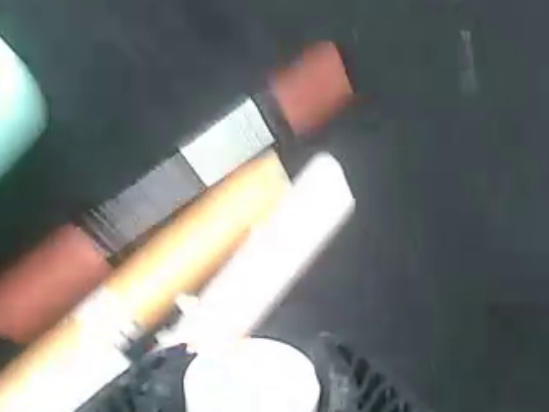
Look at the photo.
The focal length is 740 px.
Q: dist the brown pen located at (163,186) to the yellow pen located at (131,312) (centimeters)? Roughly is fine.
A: 4 centimeters
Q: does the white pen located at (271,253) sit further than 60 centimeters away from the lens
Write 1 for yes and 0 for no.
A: 0
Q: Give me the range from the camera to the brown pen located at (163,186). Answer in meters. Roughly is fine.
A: 0.25 meters
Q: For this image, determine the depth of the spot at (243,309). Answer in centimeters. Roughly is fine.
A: 24 centimeters
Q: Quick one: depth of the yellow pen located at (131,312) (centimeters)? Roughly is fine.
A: 24 centimeters
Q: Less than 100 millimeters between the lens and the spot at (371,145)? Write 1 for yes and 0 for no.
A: 0
